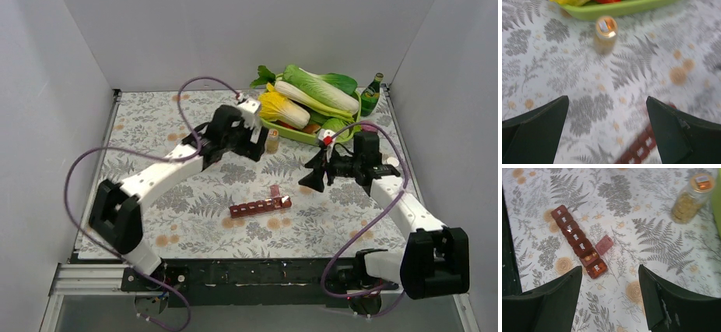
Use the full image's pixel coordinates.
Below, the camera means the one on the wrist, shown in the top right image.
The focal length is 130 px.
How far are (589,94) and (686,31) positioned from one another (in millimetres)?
296

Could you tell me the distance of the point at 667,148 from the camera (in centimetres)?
9.8

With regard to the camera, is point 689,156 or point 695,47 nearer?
point 689,156

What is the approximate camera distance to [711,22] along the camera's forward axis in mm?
353

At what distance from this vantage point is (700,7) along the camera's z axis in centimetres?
35.3

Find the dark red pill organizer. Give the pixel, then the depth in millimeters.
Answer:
(639, 148), 289 millimeters

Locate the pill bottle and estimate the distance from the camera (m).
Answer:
(605, 34), 0.229 m

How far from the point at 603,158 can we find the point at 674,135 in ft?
0.862

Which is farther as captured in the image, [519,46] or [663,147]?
[519,46]

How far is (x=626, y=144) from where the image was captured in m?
0.311

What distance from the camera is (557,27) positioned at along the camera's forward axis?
0.317m

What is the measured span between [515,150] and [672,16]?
0.405 meters

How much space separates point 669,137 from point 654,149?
0.851 feet

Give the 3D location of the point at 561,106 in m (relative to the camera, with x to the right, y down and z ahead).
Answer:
(-0.045, 0.022, 0.128)

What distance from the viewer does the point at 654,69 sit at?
33.0 centimetres

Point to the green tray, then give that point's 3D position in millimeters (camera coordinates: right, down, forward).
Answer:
(615, 8), at (12, -145, 258)

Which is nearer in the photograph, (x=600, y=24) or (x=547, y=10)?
(x=600, y=24)

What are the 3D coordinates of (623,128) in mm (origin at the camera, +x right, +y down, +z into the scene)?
(35, 106, 313)

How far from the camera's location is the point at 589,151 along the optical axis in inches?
11.91

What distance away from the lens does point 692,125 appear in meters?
0.070
